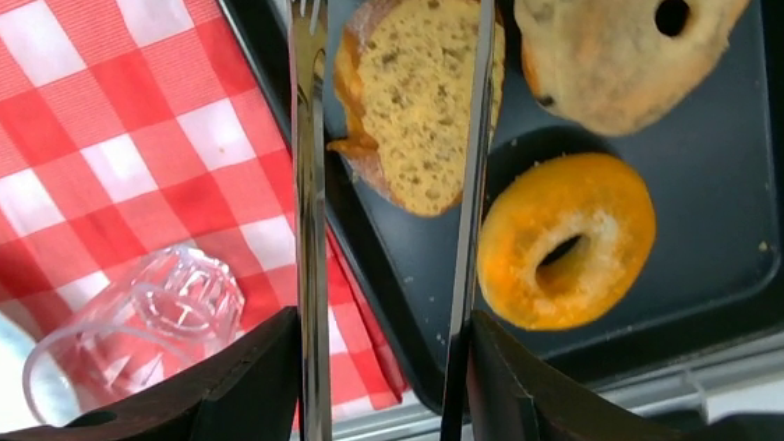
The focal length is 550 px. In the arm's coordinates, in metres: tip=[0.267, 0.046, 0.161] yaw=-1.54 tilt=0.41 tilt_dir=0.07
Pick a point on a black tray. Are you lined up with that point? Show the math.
Black tray: pixel (783, 198)
Spot straight below the gripper: (398, 172)
Error right in the picture ≈ 0.206 m
Error up in the picture ≈ -0.020 m
Picture right, in the arm's axes = (cos(yaw), sin(yaw)) = (cos(-1.54), sin(-1.54)) = (0.031, -1.000)
Picture up, in the arm's axes = (-sin(yaw), cos(yaw)) = (1.000, 0.031)
Move = error right × picture right + error up × picture up = 0.206 × (0.031, -1.000) + (-0.020) × (1.000, 0.031) = (-0.014, -0.207) m
Goal = tip + move = (0.267, 0.046) + (-0.014, -0.207) = (0.253, -0.161) m
Distance to move = √((-0.014)² + (-0.207)²) = 0.207 m
Lined up (within 0.02 m)? 0.207 ≥ 0.02, so no
